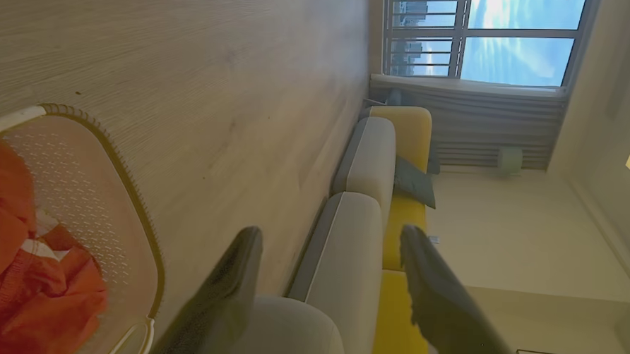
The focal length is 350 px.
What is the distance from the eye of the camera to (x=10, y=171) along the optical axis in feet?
1.254

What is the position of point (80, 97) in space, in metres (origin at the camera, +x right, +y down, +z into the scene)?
(-0.341, -0.115, 0.525)

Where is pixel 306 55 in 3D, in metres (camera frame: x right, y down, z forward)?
(-0.037, -0.550, 1.597)

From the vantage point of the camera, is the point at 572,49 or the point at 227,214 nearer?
the point at 227,214

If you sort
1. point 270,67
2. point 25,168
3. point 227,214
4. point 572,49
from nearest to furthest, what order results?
1. point 25,168
2. point 227,214
3. point 270,67
4. point 572,49

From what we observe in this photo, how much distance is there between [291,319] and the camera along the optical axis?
2.540ft

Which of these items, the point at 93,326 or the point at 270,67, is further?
the point at 270,67

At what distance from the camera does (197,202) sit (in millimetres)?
822

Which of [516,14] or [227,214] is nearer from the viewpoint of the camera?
[227,214]

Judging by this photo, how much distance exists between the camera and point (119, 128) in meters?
0.596

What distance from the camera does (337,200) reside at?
78.58 inches

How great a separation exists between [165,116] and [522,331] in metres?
2.954

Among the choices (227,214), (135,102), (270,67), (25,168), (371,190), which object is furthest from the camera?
(371,190)

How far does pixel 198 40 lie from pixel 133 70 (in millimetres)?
216

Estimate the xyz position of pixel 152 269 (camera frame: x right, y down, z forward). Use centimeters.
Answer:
(-22.1, 12.7, 47.5)

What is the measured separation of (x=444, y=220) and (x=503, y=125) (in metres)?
1.402

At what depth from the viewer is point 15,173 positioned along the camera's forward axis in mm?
388

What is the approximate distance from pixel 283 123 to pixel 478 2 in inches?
128.58

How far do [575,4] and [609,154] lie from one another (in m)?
1.546

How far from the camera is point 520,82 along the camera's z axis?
12.337 ft

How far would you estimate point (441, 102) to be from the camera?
3838mm

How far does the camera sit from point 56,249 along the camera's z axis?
0.443 metres

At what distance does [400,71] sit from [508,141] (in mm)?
1498
